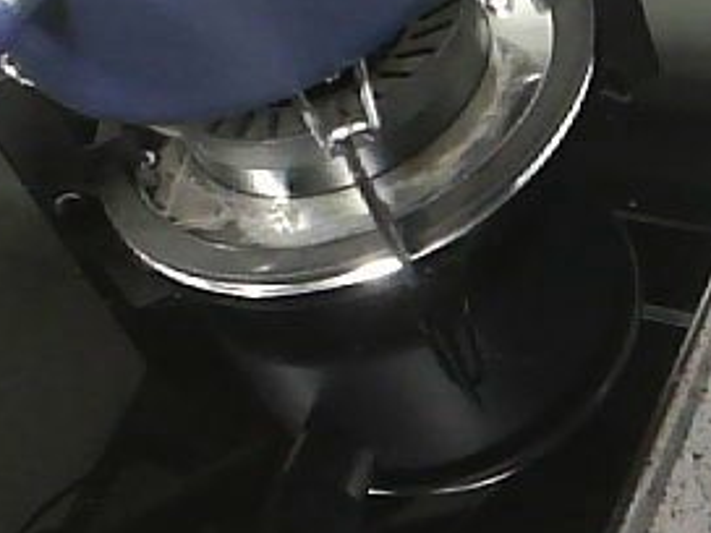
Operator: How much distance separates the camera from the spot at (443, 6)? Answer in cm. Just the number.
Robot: 39.1
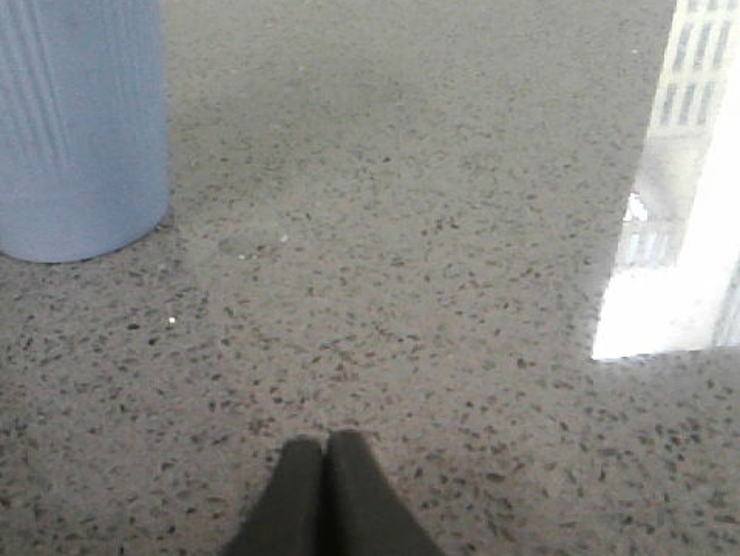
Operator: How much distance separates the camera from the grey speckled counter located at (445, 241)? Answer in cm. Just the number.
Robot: 23.0
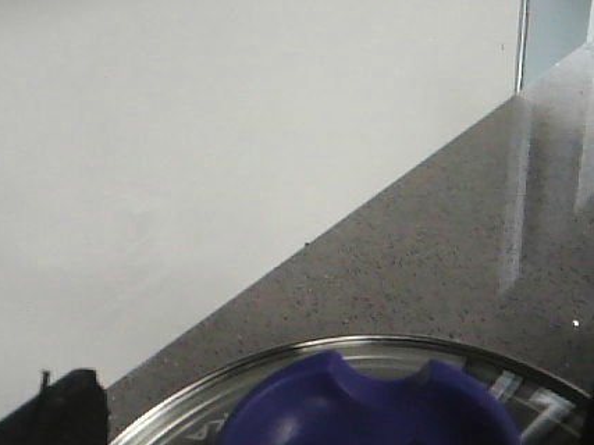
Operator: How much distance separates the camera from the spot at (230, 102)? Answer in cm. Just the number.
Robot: 44.3
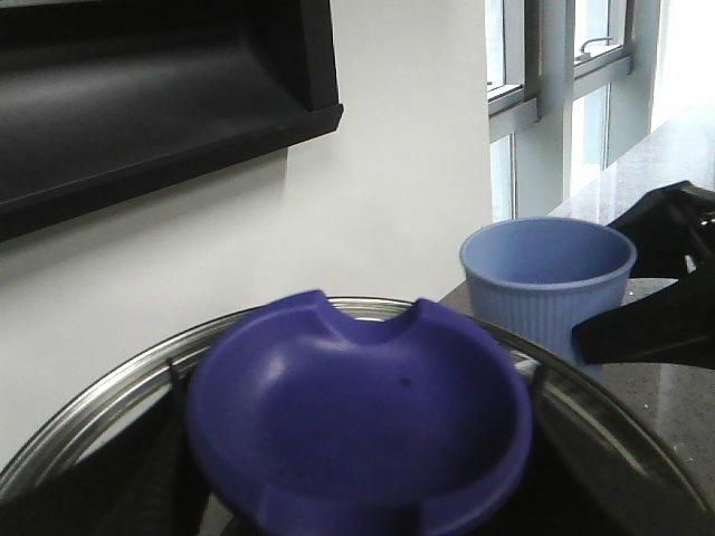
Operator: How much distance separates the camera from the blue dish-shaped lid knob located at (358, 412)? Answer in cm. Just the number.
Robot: 10.8
